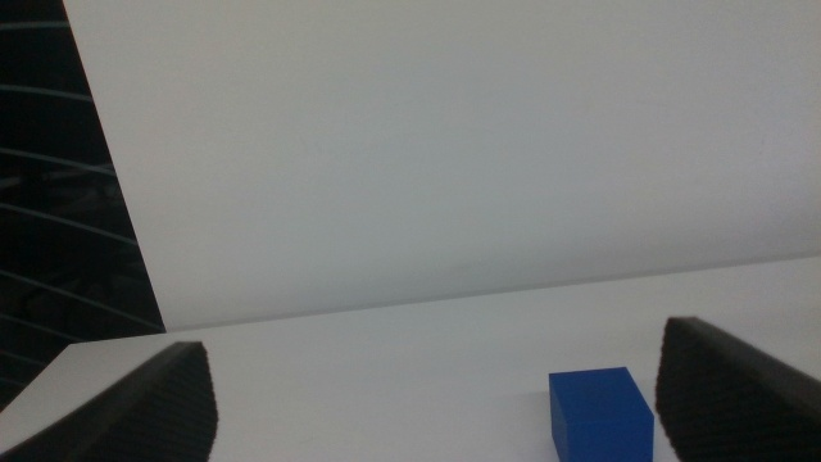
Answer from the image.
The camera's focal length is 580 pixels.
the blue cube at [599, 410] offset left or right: 0.104 m right
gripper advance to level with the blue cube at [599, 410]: 0.172 m
